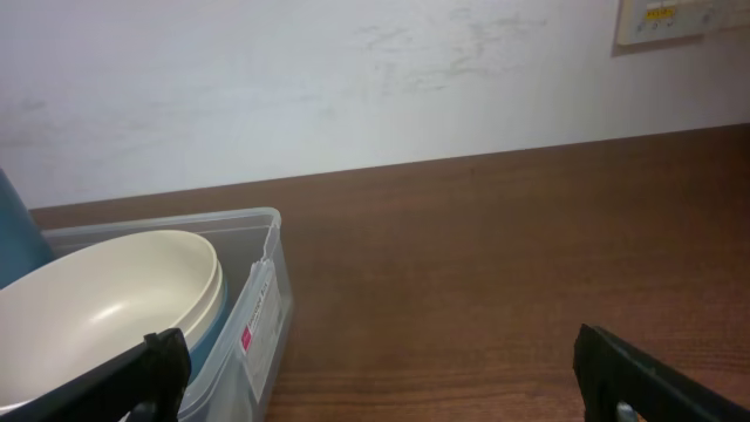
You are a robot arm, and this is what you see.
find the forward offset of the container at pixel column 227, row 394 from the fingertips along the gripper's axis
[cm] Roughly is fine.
8 cm
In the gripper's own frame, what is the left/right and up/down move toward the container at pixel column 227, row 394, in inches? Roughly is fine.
3 in left / 4 in down
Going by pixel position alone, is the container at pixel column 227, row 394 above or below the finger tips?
below
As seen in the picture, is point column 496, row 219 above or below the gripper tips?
above
